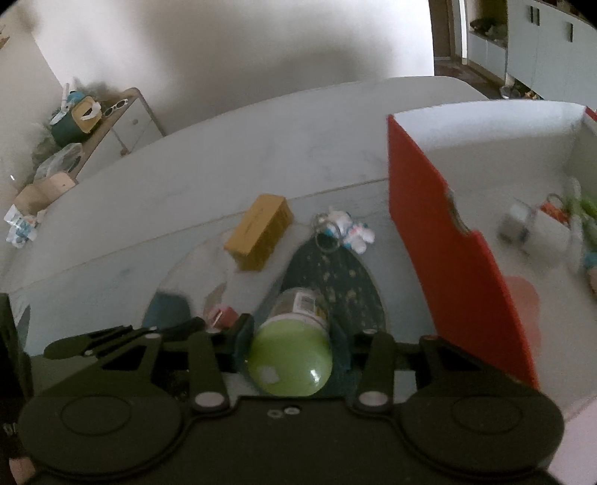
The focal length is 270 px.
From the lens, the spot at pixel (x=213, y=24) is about 71 cm away.
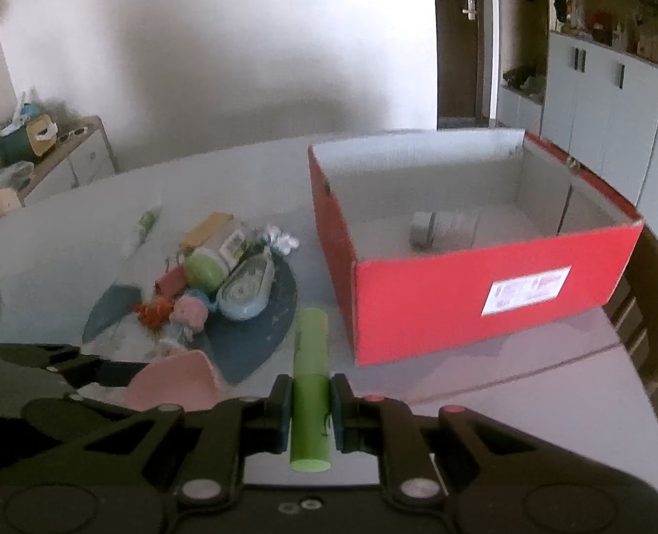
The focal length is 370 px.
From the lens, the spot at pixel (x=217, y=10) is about 94 cm away.
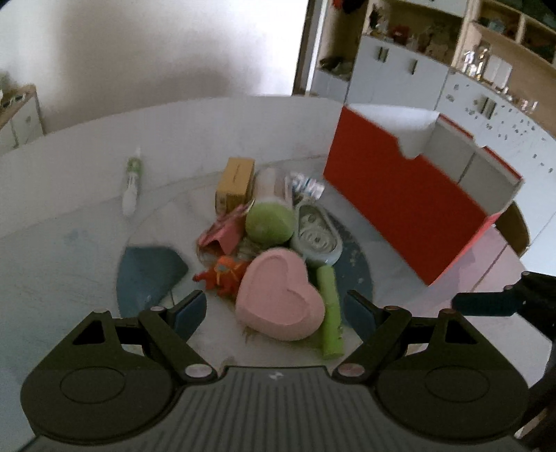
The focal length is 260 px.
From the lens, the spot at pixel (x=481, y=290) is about 24 cm away.
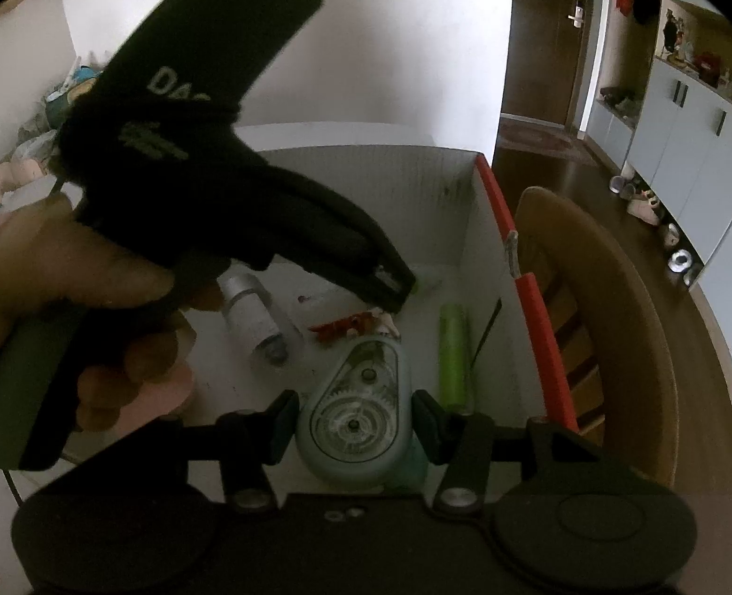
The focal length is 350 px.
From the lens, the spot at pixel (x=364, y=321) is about 24 cm away.
